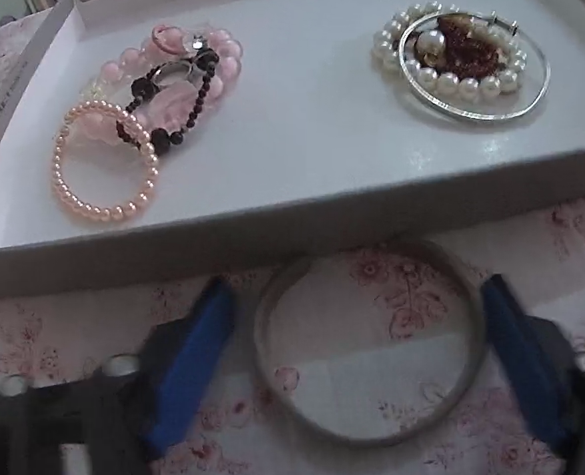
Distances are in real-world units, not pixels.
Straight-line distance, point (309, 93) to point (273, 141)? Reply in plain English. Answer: Estimated: 31 mm.
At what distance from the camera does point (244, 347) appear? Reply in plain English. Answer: Roughly 122 mm.
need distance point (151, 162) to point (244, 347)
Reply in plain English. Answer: I get 79 mm.
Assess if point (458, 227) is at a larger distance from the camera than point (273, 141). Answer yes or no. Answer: no
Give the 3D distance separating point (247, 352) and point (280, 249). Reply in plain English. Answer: They're about 33 mm apart.
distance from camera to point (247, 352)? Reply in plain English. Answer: 121 mm from the camera.
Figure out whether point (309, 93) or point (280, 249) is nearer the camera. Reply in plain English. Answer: Point (280, 249) sits closer.
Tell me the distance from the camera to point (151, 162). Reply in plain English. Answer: I'd say 151 mm.
